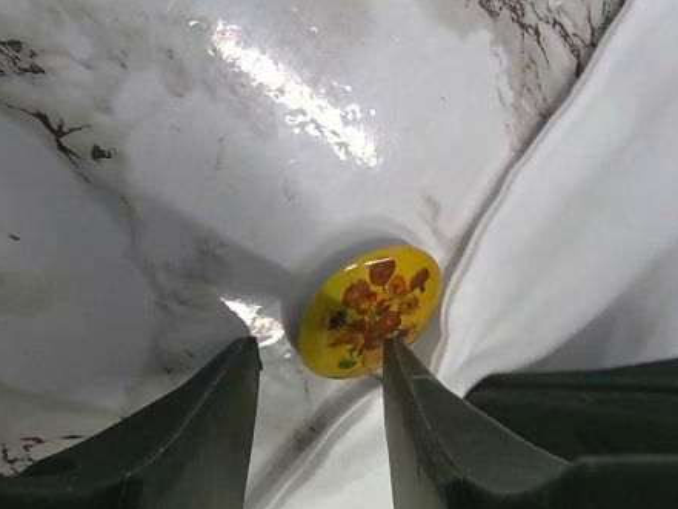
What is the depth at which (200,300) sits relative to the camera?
0.458 ft

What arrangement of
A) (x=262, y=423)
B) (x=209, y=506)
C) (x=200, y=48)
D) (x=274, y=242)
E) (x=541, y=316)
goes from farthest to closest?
1. (x=541, y=316)
2. (x=262, y=423)
3. (x=274, y=242)
4. (x=200, y=48)
5. (x=209, y=506)

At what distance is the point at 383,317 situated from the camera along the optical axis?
0.162 metres

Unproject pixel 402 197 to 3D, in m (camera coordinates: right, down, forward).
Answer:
(0.016, -0.014, 0.155)

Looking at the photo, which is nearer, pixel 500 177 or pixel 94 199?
pixel 94 199

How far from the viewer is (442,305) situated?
6.95 inches

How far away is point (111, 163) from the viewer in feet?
0.384

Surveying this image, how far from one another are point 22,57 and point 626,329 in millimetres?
221

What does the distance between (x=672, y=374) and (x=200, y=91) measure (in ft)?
0.505

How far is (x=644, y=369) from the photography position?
7.12 inches

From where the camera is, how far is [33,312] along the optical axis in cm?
12.2

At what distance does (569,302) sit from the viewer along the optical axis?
209 millimetres

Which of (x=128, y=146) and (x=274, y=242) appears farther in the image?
(x=274, y=242)

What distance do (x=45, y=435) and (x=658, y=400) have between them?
16.1 centimetres

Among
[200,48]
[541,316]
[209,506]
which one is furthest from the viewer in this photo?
[541,316]

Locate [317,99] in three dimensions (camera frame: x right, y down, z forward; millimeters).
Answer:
(-5, -34, 132)

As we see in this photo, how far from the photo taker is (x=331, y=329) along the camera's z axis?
0.509 ft

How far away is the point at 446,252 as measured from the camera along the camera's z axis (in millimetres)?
171

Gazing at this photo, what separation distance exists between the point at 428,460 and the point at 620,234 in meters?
0.159

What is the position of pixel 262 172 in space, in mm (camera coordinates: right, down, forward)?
(-17, -18, 133)

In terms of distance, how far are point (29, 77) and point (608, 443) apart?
0.554ft

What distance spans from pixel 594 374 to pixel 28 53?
17.1 centimetres
